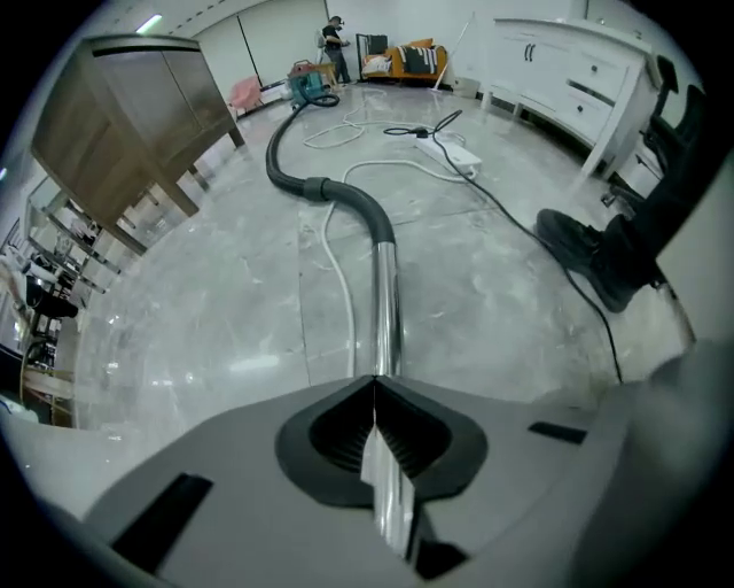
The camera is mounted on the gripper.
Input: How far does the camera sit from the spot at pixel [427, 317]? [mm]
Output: roughly 215 millimetres
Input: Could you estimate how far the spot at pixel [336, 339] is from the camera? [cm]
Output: roughly 21.2 centimetres
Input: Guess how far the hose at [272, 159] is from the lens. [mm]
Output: roughly 437 millimetres
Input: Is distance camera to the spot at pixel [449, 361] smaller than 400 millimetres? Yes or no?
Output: yes
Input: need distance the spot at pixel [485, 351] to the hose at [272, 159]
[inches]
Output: roughly 28.9 inches
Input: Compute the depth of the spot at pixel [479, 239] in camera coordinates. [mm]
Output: roughly 262 millimetres
